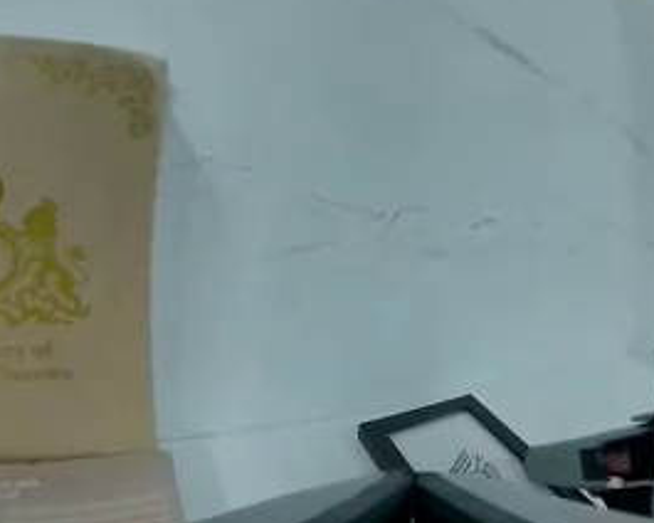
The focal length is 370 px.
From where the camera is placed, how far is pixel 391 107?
224mm

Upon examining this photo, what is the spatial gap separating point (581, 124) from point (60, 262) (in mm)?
401

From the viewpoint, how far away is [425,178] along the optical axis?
25.1 cm

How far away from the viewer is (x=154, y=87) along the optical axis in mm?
137

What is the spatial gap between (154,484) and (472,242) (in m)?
0.273

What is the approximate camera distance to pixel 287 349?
0.836 ft

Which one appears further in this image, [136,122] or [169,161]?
[169,161]

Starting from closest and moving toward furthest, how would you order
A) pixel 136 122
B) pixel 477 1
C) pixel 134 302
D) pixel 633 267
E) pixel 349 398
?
pixel 136 122 < pixel 134 302 < pixel 477 1 < pixel 349 398 < pixel 633 267

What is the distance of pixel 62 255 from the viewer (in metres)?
0.141

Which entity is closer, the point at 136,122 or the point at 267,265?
the point at 136,122

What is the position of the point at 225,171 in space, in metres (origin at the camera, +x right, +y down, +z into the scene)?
(-0.056, -0.049, 0.204)

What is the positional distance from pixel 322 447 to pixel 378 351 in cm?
8.8

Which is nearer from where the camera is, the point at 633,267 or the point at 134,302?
the point at 134,302

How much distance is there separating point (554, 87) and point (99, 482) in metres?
0.415

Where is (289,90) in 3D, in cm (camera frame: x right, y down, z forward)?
(-2.3, -9.5, 20.0)

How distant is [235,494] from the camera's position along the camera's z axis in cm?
22.6

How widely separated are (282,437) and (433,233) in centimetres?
19.3

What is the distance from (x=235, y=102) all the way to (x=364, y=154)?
3.23 inches

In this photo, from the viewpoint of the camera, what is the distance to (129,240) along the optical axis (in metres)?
0.153

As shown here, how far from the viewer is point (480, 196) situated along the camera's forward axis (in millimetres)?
274

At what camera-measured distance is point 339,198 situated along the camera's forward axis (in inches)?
9.19

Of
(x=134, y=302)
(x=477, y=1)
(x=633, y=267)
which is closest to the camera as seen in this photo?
(x=134, y=302)

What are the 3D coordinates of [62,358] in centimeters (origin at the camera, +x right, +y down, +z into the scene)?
(-12.0, 4.1, 15.3)
